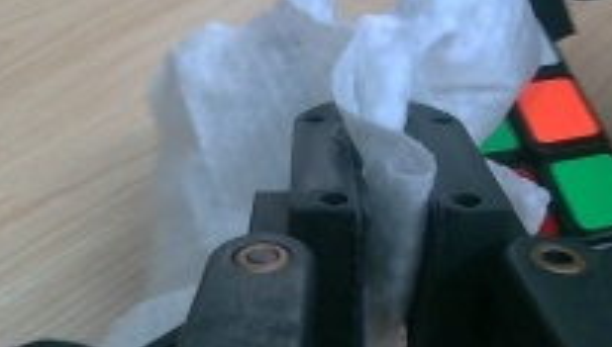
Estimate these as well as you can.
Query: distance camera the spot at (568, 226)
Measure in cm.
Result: The camera is 11.7 cm from the spot at (568, 226).
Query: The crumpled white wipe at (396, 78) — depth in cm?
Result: The crumpled white wipe at (396, 78) sits about 9.2 cm away.
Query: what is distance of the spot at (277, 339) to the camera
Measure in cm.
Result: 5.9 cm.
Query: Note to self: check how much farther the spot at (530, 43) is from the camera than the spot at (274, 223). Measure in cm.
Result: Roughly 4.3 cm farther from the camera.
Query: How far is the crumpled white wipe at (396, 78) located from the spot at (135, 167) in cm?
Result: ~12.4 cm
